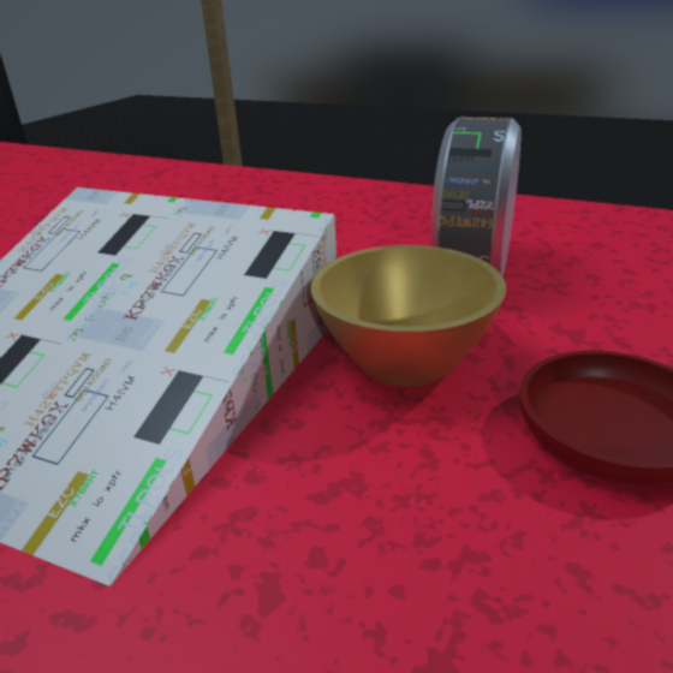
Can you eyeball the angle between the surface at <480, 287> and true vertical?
about 21°
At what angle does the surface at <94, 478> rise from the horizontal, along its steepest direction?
about 18°
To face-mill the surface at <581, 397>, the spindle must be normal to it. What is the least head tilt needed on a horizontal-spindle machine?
about 90°
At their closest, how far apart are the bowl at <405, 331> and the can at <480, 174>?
about 1.4 centimetres
